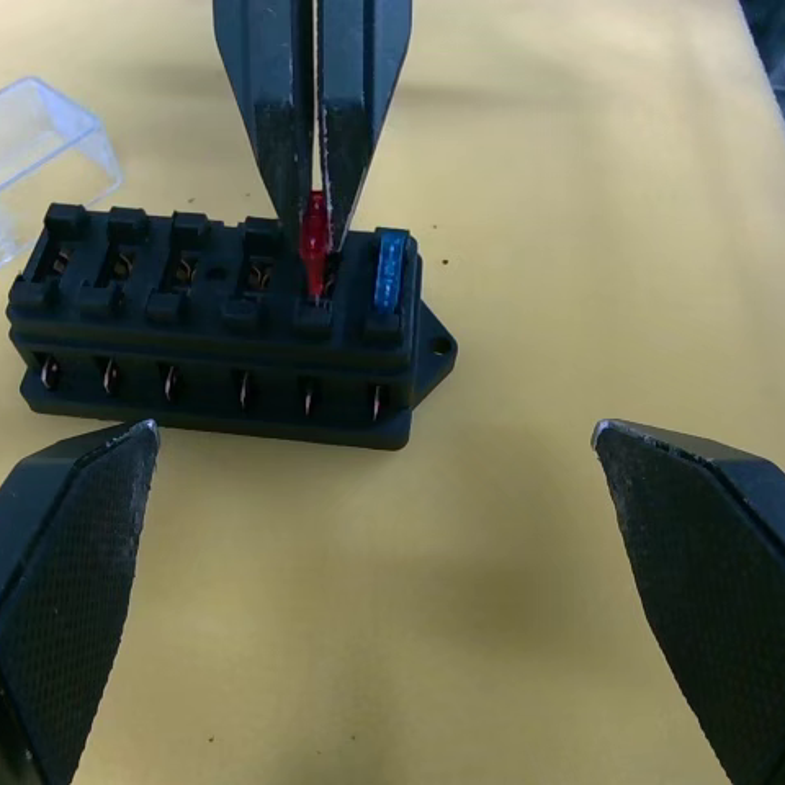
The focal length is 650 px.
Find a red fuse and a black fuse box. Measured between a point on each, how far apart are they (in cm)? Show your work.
Red fuse: pixel (318, 224), depth ~ 12.4 cm
Black fuse box: pixel (182, 322), depth ~ 13.5 cm
Difference in the image plane ~ 3.3 cm
Depth difference = 13.5 - 12.4 = 1.1 cm
Total distance = sqrt(difference in the image plane**2 + depth difference**2) = sqrt(3.3**2 + 1.1**2) = 3.5 cm
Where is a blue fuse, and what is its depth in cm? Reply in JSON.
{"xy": [393, 241], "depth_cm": 13.4}
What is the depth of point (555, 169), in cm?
19.5
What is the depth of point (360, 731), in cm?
11.4
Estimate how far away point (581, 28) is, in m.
0.236
